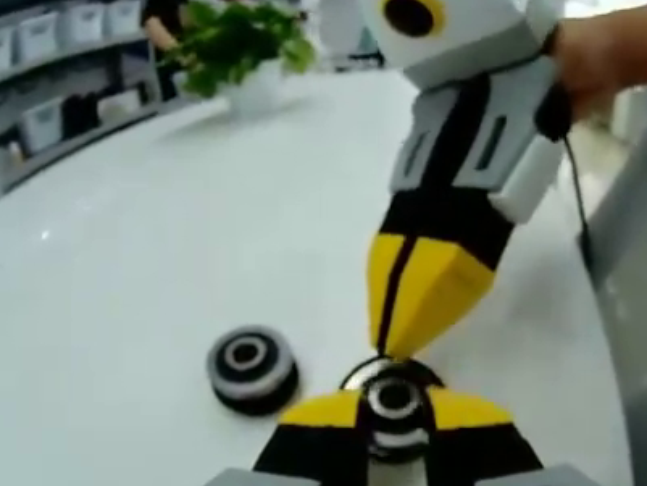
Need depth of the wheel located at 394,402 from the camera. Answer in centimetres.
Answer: 12.3 centimetres
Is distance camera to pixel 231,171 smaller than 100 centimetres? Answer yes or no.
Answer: yes
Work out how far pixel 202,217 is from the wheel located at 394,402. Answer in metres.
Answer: 0.262 metres
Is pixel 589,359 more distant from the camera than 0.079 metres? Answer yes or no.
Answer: yes
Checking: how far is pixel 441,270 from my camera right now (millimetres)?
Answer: 109 millimetres
